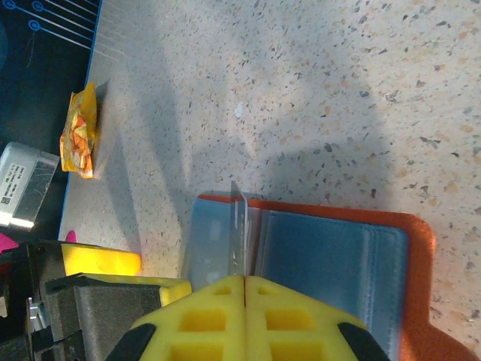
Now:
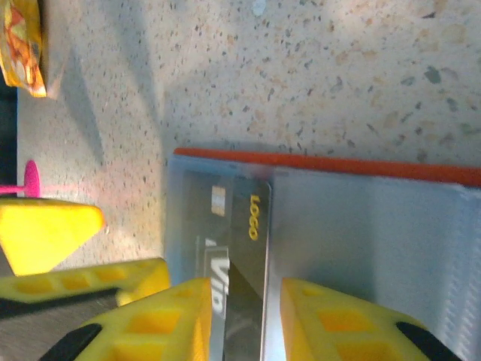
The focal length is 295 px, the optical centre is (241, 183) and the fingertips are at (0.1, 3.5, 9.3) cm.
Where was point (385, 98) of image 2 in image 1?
[306, 162]
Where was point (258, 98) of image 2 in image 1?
[238, 168]
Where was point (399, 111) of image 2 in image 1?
[314, 169]
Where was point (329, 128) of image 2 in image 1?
[278, 183]
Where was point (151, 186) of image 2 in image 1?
[166, 239]
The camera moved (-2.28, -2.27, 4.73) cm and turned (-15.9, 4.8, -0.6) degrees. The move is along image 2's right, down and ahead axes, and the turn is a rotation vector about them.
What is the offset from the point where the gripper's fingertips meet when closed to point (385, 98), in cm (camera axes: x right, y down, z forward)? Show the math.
Same point in image 1: (306, 162)
Lens distortion: small
With the camera's turn undone = (306, 162) rotated by (15.9, -4.8, 0.6) degrees = (284, 77)
Parallax in x = 284 - 385 = -101 px
Pixels from centre = 284 - 241 = 43 px
Depth = (focal length * move right - pixels from centre * move ahead) / parallax = (295 * (-2.28) - 43 * 4.73) / (-101) = (-672.6 - 203.39) / (-101) = -875.99 / (-101) = 8.7 cm
Right of the camera = (x - centre x) * depth / focal length = (385 - 241) * 8.7 / 295 = 4.2 cm
Down from the camera = (y - centre y) * depth / focal length = (98 - 183) * 8.7 / 295 = -2.5 cm
From the fingertips = (right, down, depth) - fingertips = (4.2, -2.5, 8.7) - (0.1, 3.5, 9.3) = (4.1, -6.0, -0.6) cm
If I closed now, would that point be between the fingertips? no
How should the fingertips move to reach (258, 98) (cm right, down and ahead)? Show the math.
Same point in image 1: (238, 168)
Lens distortion: small
With the camera's turn undone = (238, 168) rotated by (15.9, -4.8, 0.6) degrees = (213, 82)
Parallax in x = 213 - 258 = -45 px
Pixels from centre = 213 - 241 = -28 px
Depth = (focal length * move right - pixels from centre * move ahead) / parallax = (295 * (-2.28) - (-28) * 4.73) / (-45) = (-672.6 - (-132.44)) / (-45) = -540.16 / (-45) = 12.0 cm
Right of the camera = (x - centre x) * depth / focal length = (258 - 241) * 12.0 / 295 = 0.7 cm
Down from the camera = (y - centre y) * depth / focal length = (98 - 183) * 12.0 / 295 = -3.5 cm
From the fingertips = (right, down, depth) - fingertips = (0.7, -3.5, 12.0) - (0.1, 3.5, 9.3) = (0.6, -7.0, 2.7) cm
If I closed now, would that point be between the fingertips? no
